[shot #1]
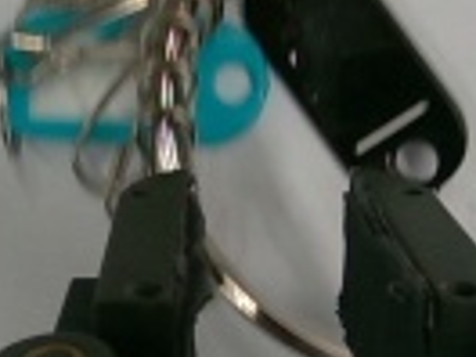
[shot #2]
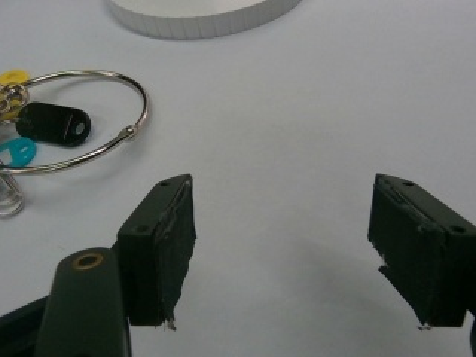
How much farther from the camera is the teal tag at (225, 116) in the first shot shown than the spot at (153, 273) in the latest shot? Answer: 7 centimetres
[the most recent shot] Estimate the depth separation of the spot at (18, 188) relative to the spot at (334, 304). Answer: approx. 5 centimetres
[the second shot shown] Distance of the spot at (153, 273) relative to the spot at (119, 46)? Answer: approx. 20 centimetres
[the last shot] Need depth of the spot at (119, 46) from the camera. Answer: approx. 22 centimetres
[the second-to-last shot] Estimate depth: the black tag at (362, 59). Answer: approx. 13 centimetres
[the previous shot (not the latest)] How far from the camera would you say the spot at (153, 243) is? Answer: approx. 8 centimetres
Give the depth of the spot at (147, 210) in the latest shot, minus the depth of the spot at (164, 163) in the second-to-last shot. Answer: -4 centimetres
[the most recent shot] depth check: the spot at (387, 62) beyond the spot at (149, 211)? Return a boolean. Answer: true
